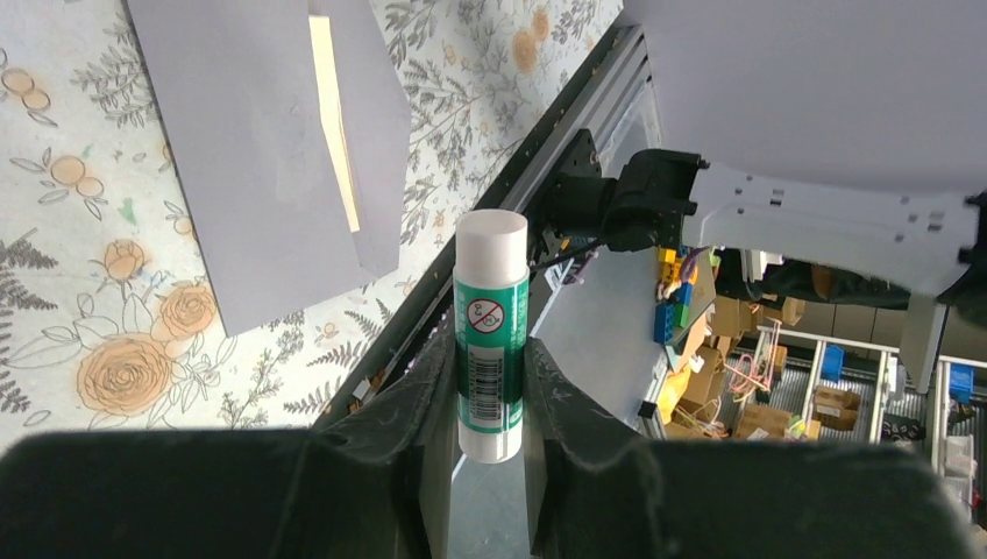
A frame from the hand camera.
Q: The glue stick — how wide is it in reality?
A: 1.8 cm.
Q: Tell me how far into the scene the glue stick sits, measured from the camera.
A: 11.9 cm.
